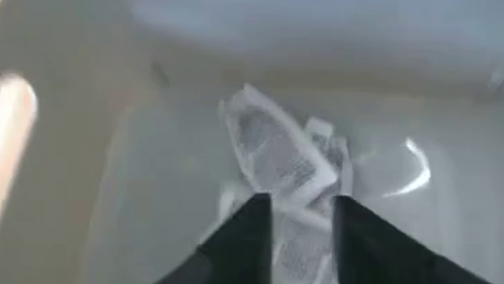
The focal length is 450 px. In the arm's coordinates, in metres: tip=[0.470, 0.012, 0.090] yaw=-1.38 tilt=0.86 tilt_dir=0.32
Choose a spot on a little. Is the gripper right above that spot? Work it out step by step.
Little: at (299, 215)
Where the gripper would land: (321, 275)
Offset right in the image ≈ -0.007 m
Offset up in the image ≈ 0.023 m
Image right, in the arm's axes = (cos(yaw), sin(yaw)) = (cos(-1.38), sin(-1.38)) = (0.190, -0.982)
Image up, in the arm's axes = (-sin(yaw), cos(yaw)) = (0.982, 0.190)
Move = offset right × image right + offset up × image up = -0.007 × (0.190, -0.982) + 0.023 × (0.982, 0.190) = (0.021, 0.011) m
Target = tip + move = (0.470, 0.012) + (0.021, 0.011) = (0.491, 0.023) m
Distance to move = √(0.021² + 0.011²) = 0.024 m
Lined up (within 0.02 m)? 0.024 ≥ 0.02, so no
